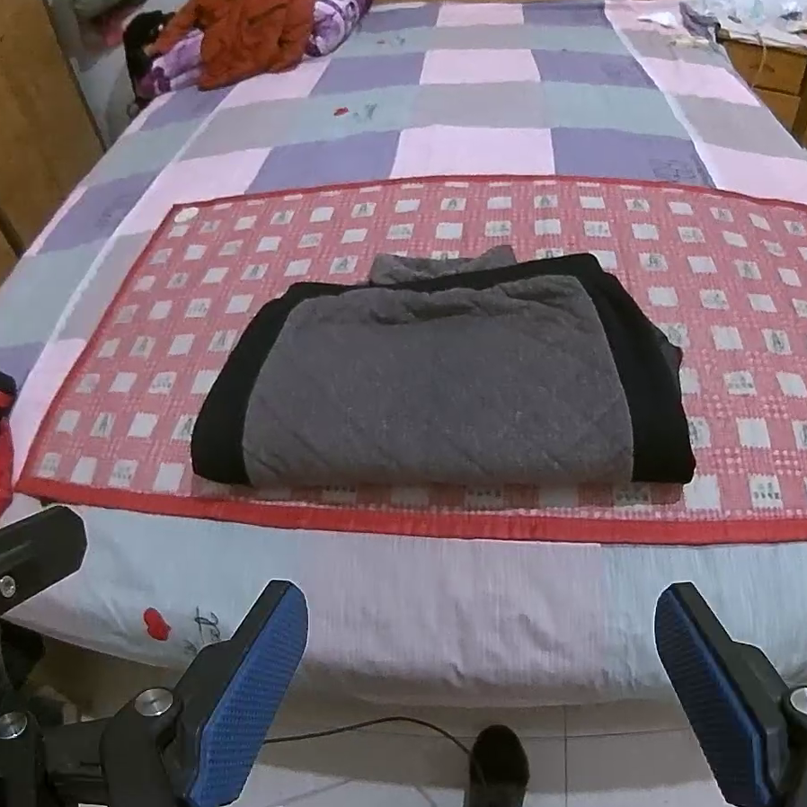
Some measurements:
The span of the grey cloth at (474, 387) along its longest direction is 41.3 cm.
